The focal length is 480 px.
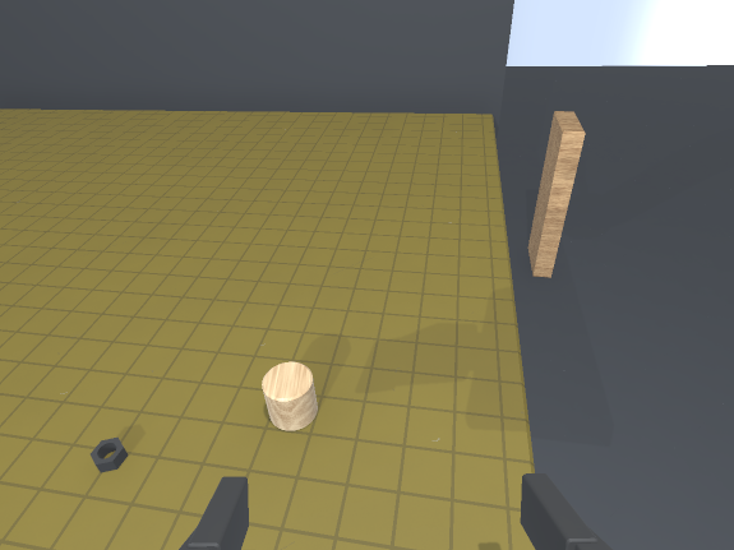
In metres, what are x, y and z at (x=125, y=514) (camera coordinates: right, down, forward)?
(-0.102, 0.102, 0.201)

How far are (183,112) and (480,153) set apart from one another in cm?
40.2

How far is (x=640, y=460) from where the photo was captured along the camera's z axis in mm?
1195

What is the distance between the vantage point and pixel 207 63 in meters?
0.616

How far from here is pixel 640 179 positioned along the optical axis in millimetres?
2397

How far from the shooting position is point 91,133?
0.586 meters

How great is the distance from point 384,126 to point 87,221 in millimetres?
328

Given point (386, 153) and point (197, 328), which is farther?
point (386, 153)

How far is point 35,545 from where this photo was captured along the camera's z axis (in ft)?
0.631

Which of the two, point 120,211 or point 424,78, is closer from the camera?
point 120,211

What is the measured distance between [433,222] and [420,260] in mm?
54

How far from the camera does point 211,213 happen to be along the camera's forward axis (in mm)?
409

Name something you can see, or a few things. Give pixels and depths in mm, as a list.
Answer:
- cylinder (290, 396): 218 mm
- nut (105, 451): 223 mm

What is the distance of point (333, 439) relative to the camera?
227 mm

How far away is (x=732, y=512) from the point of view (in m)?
1.086

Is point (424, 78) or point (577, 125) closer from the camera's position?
point (424, 78)

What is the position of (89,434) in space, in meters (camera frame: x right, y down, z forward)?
(-0.137, 0.079, 0.234)

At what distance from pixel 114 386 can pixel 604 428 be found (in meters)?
1.316
